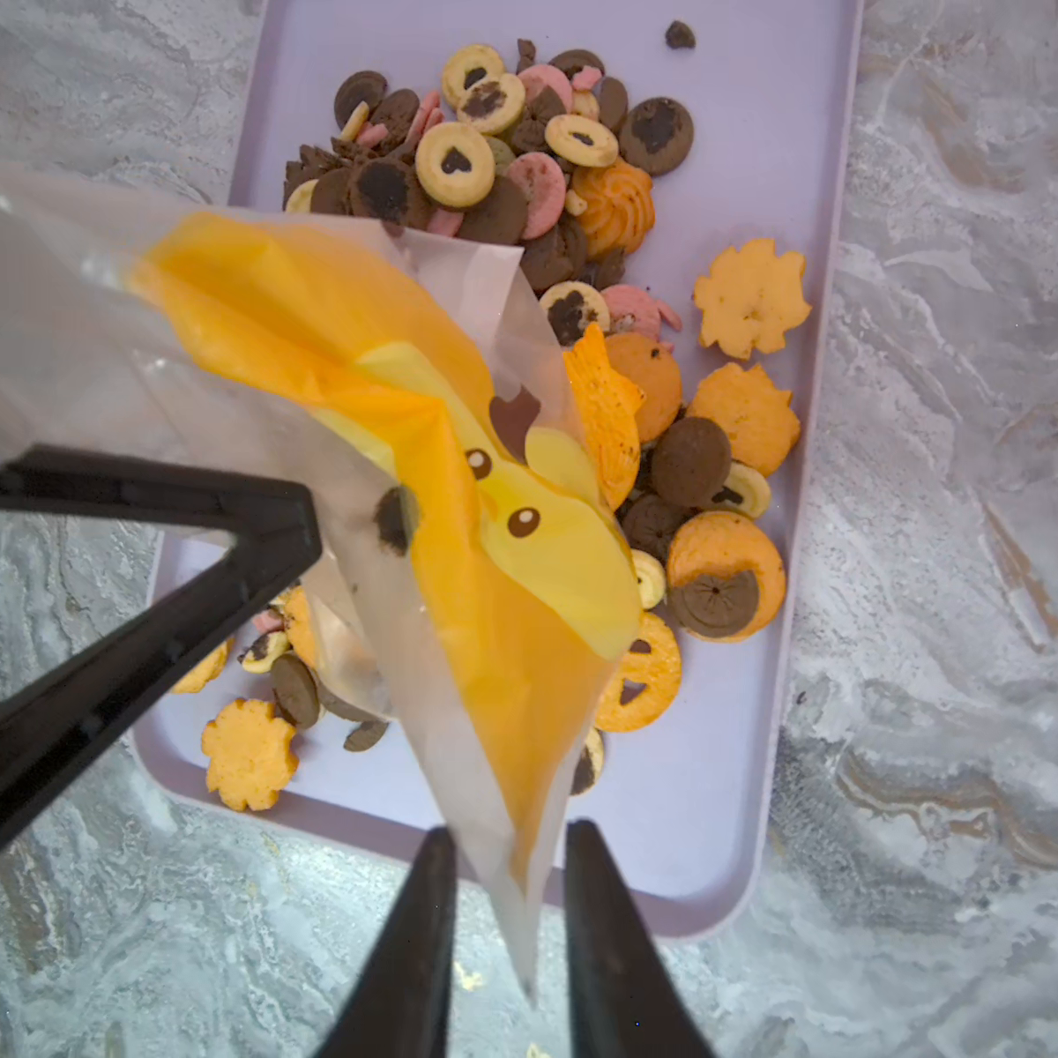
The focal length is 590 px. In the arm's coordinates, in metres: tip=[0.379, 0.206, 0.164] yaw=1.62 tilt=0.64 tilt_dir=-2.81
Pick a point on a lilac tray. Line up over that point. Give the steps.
Lilac tray: at (764, 82)
Spot straight below the gripper: (509, 855)
Offset right in the picture ≈ 0.079 m
Offset up in the picture ≈ 0.241 m
Picture right, in the arm's axes = (cos(yaw), sin(yaw)) = (cos(1.62), sin(1.62)) = (-0.049, 0.999)
Picture up, in the arm's axes = (-sin(yaw), cos(yaw)) = (-0.999, -0.049)
Move = offset right × picture right + offset up × picture up = 0.079 × (-0.049, 0.999) + 0.241 × (-0.999, -0.049) = (-0.245, 0.067) m
New position = tip + move = (0.379, 0.206) + (-0.245, 0.067) = (0.134, 0.273) m
Length of the move = √((-0.245)² + 0.067²) = 0.254 m
Lined up before moving (within 0.02 m)? 0.254 ≥ 0.02, so no
